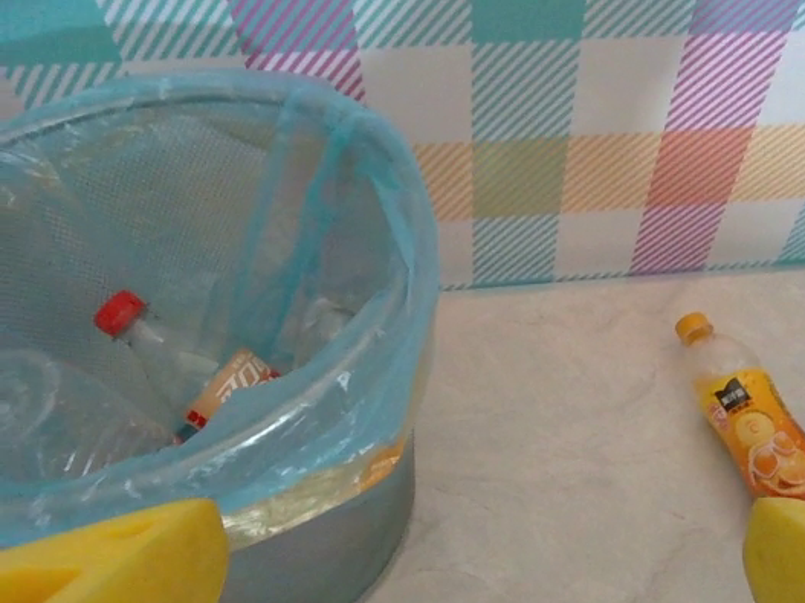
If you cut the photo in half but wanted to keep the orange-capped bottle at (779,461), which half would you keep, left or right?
Right
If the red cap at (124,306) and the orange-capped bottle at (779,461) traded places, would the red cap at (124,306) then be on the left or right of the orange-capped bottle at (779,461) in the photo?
Right
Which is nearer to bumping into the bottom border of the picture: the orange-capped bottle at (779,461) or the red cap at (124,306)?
The orange-capped bottle
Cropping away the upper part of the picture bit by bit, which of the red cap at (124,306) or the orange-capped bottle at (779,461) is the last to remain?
The orange-capped bottle
